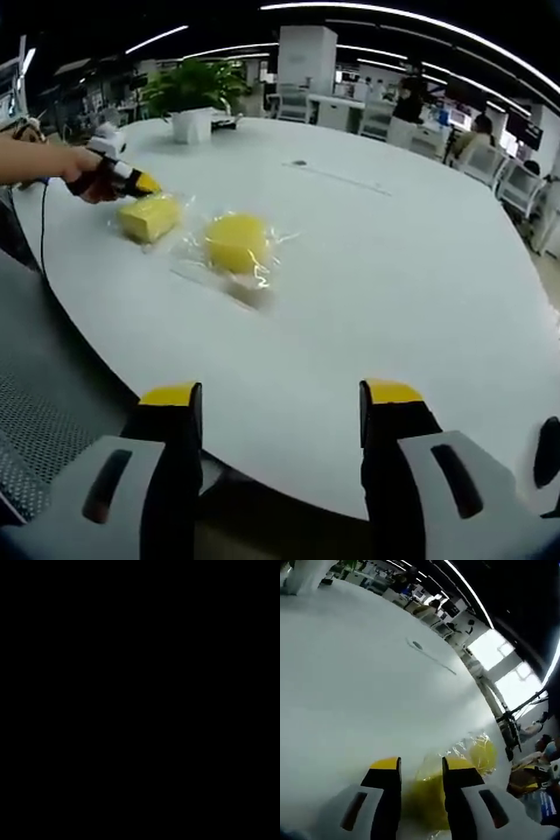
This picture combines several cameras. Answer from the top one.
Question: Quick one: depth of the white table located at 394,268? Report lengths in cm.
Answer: 32.7 cm

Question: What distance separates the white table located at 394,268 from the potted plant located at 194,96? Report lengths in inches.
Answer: 30.4 in

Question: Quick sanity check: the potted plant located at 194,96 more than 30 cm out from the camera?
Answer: yes

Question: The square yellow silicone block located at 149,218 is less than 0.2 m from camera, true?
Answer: no

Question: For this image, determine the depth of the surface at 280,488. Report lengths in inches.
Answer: 5.7 in

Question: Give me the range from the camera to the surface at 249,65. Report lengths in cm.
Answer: 388.8 cm

